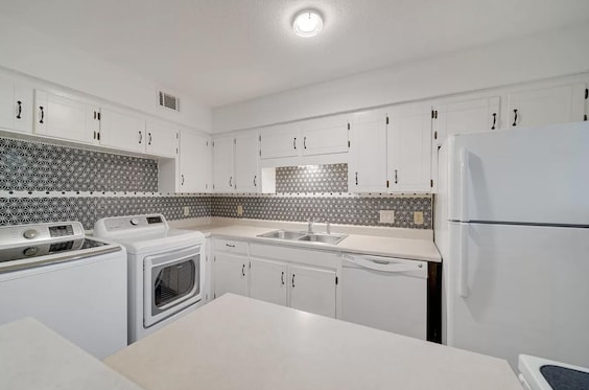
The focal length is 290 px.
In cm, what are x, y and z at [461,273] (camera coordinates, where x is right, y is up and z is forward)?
(90, -43, 164)

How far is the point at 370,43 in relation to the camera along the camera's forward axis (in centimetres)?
209

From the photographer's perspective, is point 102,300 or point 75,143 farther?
point 75,143

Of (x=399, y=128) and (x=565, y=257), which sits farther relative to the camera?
(x=399, y=128)

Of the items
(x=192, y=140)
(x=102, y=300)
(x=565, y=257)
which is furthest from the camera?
(x=192, y=140)

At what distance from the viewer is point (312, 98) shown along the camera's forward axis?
2772mm

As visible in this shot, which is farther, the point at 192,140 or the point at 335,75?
the point at 192,140

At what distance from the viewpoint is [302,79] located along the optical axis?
2.66 meters

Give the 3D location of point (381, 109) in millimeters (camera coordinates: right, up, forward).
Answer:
(732, 726, 2509)

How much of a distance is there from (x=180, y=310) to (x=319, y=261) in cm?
125

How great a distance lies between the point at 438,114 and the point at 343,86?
0.82m

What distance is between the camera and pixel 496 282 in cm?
160

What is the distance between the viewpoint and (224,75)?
2530 mm

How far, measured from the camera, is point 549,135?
1498 mm

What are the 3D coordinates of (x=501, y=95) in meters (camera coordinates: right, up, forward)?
(1.46, 0.70, 2.13)

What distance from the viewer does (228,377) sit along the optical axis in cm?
82

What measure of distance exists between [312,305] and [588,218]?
1.79m

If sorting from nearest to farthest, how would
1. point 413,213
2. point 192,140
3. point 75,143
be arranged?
point 75,143 → point 413,213 → point 192,140

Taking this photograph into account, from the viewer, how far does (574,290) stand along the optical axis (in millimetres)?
1469

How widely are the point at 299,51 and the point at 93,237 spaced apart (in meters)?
2.16

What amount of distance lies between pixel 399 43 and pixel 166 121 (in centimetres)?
218

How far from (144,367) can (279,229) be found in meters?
2.46

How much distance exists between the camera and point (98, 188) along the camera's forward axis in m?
2.53
